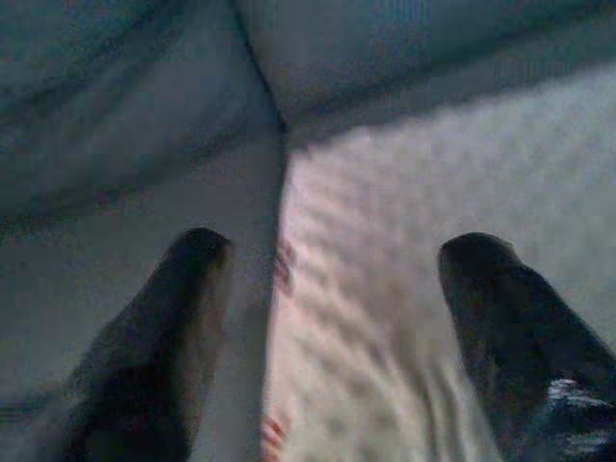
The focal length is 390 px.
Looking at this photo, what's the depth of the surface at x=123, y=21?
Estimated at 18.0 inches.
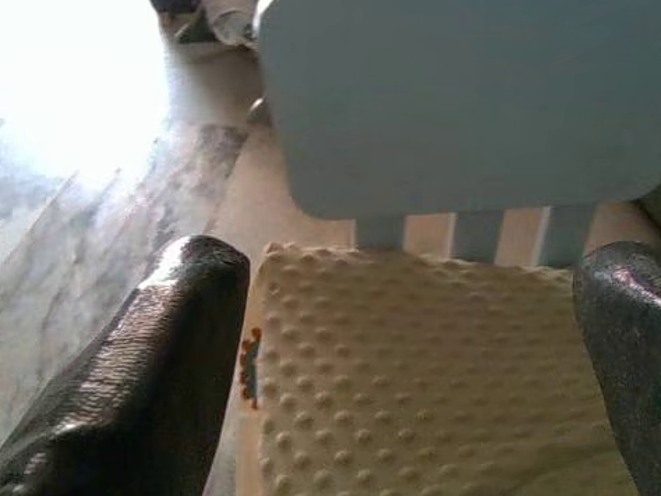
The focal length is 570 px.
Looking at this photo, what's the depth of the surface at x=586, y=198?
Estimated at 19.1 inches.
